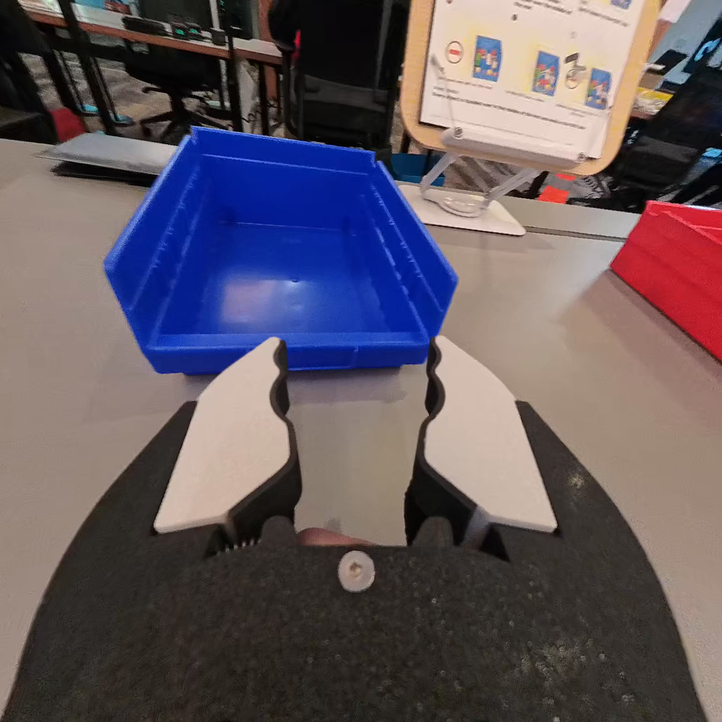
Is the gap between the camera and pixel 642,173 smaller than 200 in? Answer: yes
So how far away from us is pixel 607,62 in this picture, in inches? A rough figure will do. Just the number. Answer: 16
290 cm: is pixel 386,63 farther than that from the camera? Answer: no
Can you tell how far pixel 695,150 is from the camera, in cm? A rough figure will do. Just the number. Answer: 211
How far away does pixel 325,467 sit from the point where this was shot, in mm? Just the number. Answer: 213
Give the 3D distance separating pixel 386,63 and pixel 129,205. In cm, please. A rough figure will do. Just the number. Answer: 154
